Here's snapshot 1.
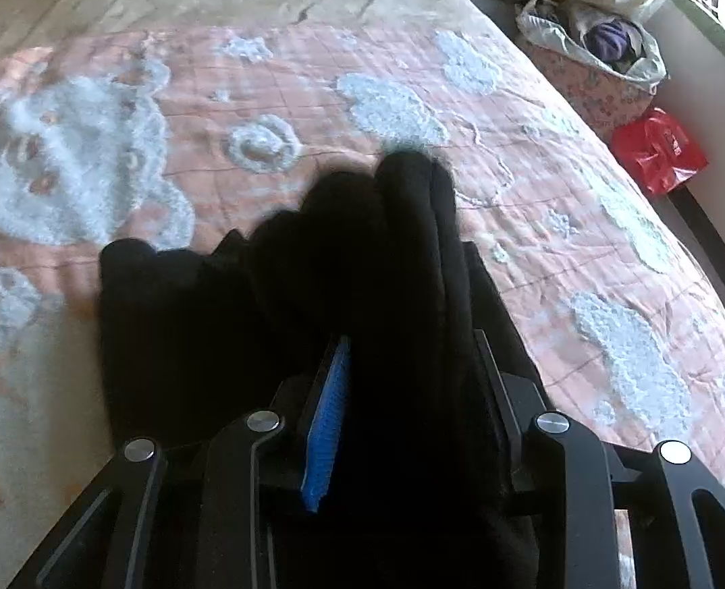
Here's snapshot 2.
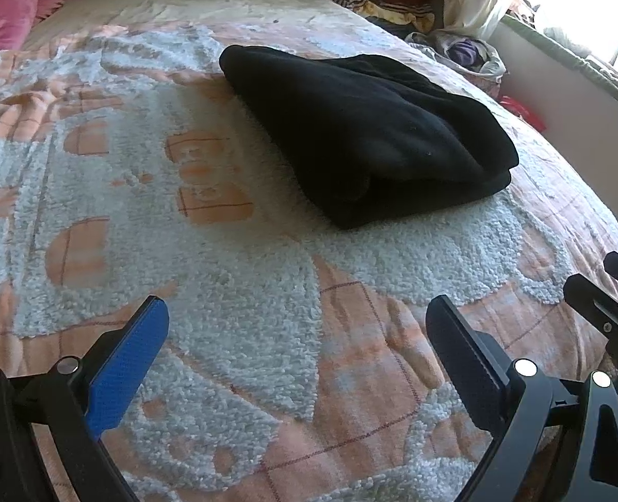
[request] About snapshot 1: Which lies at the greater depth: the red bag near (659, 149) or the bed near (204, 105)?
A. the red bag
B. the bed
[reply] A. the red bag
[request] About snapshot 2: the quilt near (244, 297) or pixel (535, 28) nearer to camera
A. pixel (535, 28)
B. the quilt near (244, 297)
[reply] B. the quilt near (244, 297)
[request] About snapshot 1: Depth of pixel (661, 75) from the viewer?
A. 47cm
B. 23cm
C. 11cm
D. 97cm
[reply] D. 97cm
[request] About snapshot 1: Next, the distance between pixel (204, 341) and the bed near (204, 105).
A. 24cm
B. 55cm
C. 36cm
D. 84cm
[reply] A. 24cm
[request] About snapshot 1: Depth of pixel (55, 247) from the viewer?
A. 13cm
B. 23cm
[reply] B. 23cm
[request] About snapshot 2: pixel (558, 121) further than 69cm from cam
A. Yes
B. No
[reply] A. Yes
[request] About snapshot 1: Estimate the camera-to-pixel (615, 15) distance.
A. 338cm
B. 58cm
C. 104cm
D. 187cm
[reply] C. 104cm
